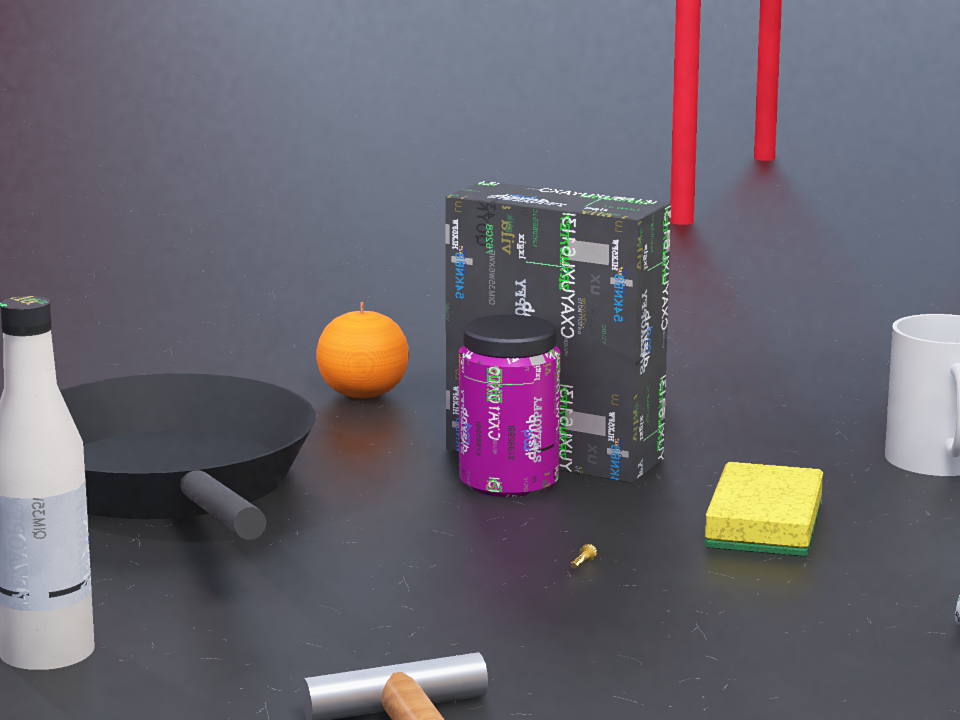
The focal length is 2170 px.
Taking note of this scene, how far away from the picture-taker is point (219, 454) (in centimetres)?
172.9

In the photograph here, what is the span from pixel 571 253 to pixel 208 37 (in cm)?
227.9

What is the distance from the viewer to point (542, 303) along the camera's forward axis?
1674 mm

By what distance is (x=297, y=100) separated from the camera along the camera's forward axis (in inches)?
127.18

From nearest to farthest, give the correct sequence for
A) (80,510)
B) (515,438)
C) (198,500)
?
(80,510) < (198,500) < (515,438)

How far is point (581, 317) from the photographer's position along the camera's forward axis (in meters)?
1.661

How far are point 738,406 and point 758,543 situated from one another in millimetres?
329

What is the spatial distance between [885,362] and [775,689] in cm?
70.3

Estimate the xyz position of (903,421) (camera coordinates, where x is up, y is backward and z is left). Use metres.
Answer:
(-0.048, -1.701, -0.333)

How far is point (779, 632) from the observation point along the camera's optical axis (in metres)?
1.415

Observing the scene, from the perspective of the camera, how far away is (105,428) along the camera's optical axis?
176.7 centimetres

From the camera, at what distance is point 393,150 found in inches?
113.51

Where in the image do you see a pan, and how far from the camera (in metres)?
(185, 440), 1.761 metres

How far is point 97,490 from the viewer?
1.589m

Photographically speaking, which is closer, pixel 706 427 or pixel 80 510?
pixel 80 510

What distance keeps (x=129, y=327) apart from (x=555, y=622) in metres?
0.789

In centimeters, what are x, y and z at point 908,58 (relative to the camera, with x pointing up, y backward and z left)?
(50.2, -360.5, -71.3)

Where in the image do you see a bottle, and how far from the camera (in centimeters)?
(40, 503), 132.7 centimeters

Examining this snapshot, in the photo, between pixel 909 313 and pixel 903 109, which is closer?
pixel 909 313
